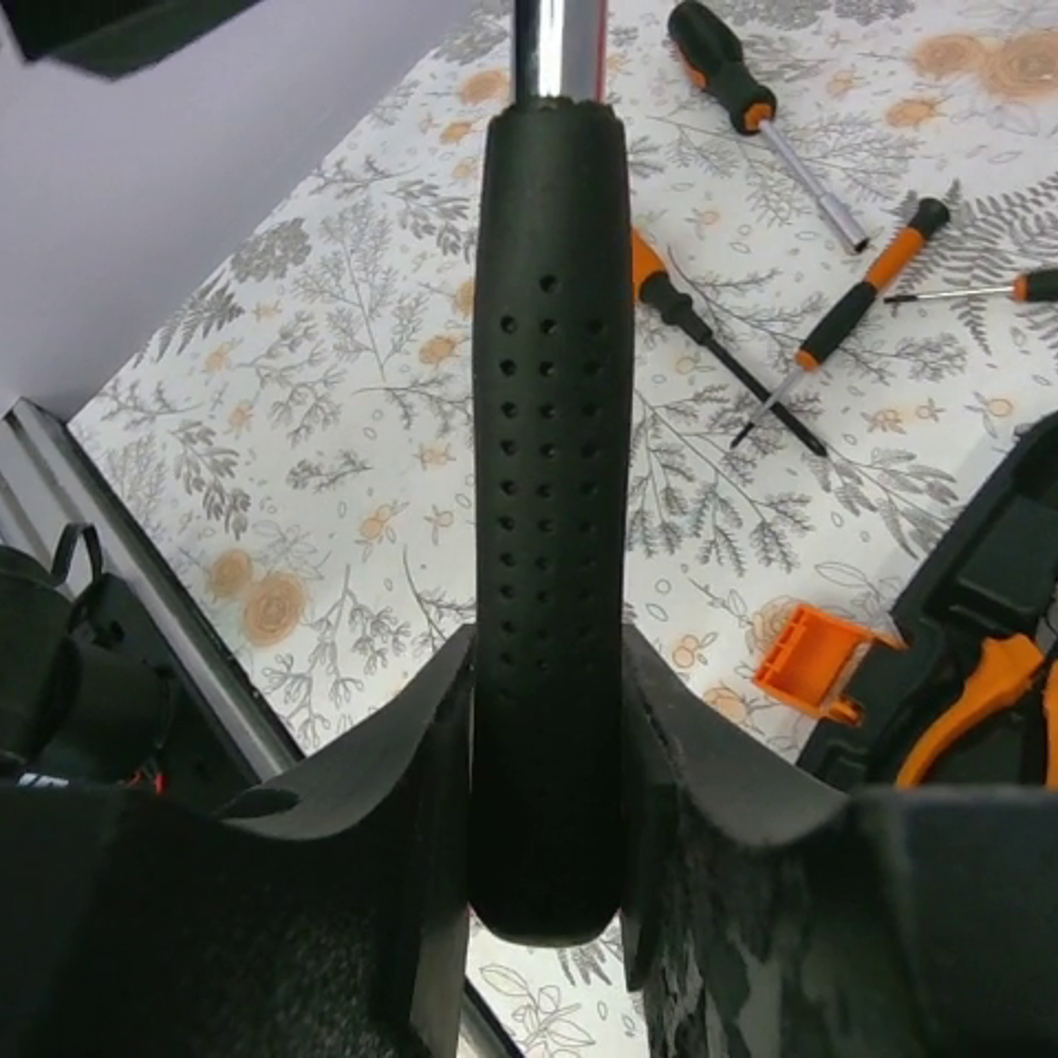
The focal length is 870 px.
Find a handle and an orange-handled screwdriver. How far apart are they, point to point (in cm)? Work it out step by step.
Handle: at (713, 56), depth: about 44.5 cm
Orange-handled screwdriver: at (840, 320), depth: about 36.8 cm
Gap in the image plane: about 16.3 cm
Depth gap = 44.5 - 36.8 = 7.7 cm
Distance = sqrt(gap in the image plane^2 + depth gap^2) = sqrt(16.3^2 + 7.7^2) = 18.0 cm
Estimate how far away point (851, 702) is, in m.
0.283
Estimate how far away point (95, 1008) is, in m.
0.030
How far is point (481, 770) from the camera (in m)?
0.113
